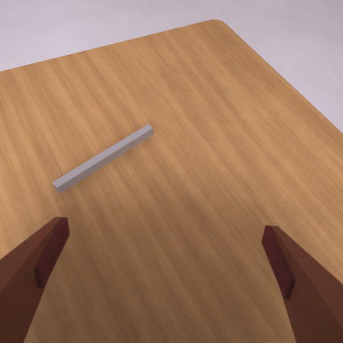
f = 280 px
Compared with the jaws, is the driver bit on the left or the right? Left.
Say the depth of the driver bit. 15.1 centimetres.
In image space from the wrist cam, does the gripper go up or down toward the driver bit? Up.
